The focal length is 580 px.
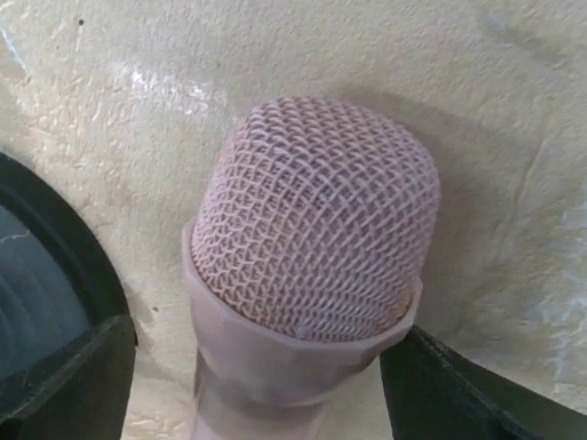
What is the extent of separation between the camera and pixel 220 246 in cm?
10.4

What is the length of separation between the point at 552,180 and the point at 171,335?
0.117 m

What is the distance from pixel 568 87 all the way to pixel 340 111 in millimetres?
45

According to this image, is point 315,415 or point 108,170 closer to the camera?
point 315,415

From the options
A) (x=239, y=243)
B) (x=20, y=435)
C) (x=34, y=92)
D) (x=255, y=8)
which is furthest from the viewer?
(x=34, y=92)

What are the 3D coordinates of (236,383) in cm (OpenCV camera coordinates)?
(-1.1, 3.3, 11.3)

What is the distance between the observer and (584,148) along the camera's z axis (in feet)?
0.390

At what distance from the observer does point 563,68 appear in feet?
0.374

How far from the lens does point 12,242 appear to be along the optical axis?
0.533 feet

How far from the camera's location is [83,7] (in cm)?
13.9

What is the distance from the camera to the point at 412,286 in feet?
0.366

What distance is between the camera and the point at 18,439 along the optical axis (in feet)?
0.254

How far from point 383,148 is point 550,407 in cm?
4.9

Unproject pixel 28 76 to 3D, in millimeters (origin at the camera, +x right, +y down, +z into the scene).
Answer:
(-71, -38, 153)

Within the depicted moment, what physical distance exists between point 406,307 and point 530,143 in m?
0.042

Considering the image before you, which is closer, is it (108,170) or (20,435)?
(20,435)

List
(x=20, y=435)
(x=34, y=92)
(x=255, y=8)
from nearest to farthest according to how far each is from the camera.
(x=20, y=435) < (x=255, y=8) < (x=34, y=92)

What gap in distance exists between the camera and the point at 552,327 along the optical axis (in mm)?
138

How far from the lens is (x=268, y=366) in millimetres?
106

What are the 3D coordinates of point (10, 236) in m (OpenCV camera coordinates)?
(-0.082, 0.005, 0.162)

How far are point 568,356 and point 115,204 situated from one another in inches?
4.90

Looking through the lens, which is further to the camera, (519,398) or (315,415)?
(315,415)

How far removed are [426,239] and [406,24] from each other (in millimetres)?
44
